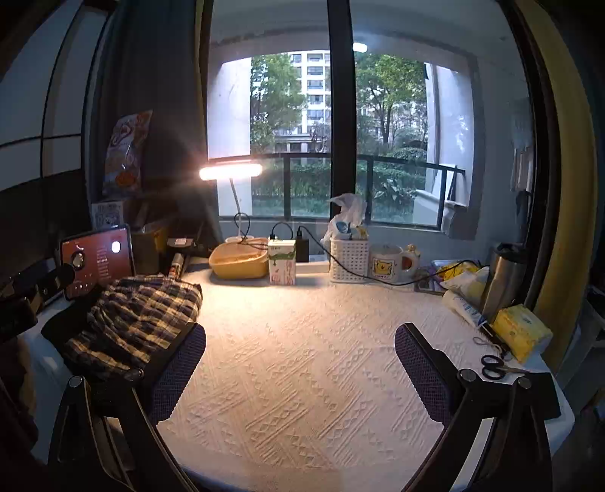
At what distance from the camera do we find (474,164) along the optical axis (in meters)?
1.515

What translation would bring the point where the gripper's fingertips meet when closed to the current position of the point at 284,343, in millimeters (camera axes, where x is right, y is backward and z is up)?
(-27, -250, -107)

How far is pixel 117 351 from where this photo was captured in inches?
10.38

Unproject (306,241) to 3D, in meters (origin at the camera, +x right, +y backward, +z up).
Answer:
(0.017, -0.618, 0.047)

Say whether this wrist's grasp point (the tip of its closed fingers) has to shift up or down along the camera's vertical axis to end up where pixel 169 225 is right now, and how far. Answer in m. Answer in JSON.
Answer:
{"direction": "up", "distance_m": 0.138}

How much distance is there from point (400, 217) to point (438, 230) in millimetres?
398

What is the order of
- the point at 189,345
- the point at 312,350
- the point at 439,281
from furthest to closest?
the point at 439,281 → the point at 312,350 → the point at 189,345

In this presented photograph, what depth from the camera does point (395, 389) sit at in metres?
0.273

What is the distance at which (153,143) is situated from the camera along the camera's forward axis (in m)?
0.576

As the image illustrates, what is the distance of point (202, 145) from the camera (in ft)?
1.731

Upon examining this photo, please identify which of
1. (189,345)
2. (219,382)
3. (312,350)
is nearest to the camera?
(189,345)

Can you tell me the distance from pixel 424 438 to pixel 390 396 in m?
0.084

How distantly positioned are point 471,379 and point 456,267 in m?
0.509

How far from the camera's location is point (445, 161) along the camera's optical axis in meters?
2.013

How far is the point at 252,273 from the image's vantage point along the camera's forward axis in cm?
57.2

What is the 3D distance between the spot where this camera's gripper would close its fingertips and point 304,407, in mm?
204

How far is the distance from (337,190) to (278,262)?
0.262 meters

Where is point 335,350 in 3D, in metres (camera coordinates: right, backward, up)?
(0.057, -0.361, -0.149)

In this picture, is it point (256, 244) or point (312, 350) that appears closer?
point (312, 350)

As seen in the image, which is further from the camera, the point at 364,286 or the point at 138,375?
the point at 364,286

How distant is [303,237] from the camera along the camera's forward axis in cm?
62.8

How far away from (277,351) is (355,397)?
0.150 metres

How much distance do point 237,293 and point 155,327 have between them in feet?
0.737

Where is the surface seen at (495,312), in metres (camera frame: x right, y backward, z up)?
(0.398, -0.345, -0.107)

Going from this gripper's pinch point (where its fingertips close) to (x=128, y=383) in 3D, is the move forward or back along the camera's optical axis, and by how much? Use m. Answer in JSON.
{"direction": "back", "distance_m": 0.074}

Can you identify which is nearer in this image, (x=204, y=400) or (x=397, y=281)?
(x=204, y=400)

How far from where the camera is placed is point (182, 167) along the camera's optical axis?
55.8 cm
